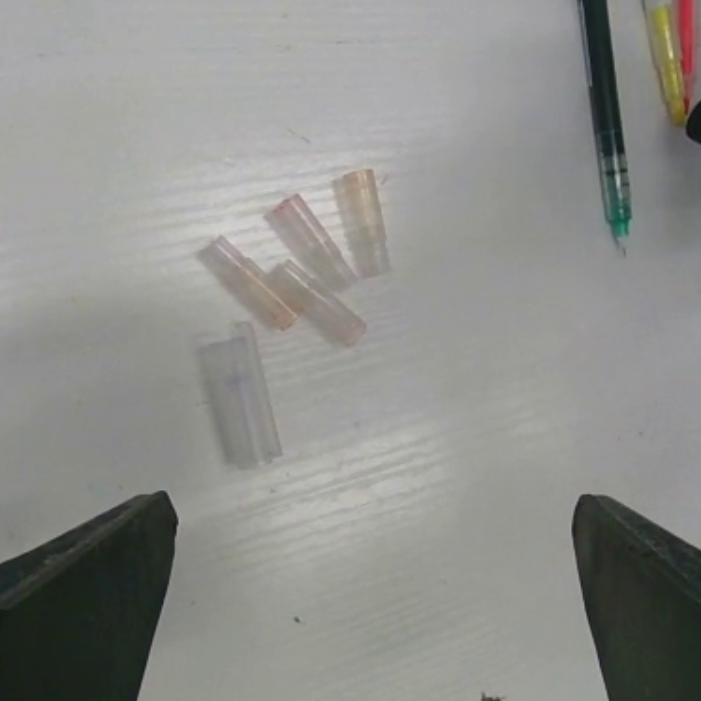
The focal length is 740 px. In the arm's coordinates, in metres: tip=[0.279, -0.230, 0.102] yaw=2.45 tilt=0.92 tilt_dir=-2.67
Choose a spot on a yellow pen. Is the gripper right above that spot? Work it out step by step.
Yellow pen: at (656, 2)
Where the gripper would land: (250, 461)
Error right in the picture ≈ 0.159 m
Error up in the picture ≈ 0.170 m
Picture right, in the arm's axes = (cos(yaw), sin(yaw)) = (cos(2.45), sin(2.45)) = (-0.770, 0.638)
Picture up, in the arm's axes = (-sin(yaw), cos(yaw)) = (-0.638, -0.770)
Move = error right · picture right + error up · picture up = 0.159 · (-0.770, 0.638) + 0.170 · (-0.638, -0.770) = (-0.231, -0.029) m
Target = tip + move = (0.279, -0.230) + (-0.231, -0.029) = (0.048, -0.259) m
Length of the move = √((-0.231)² + (-0.029)²) = 0.233 m
Lined up (within 0.02 m)? 0.233 ≥ 0.02, so no
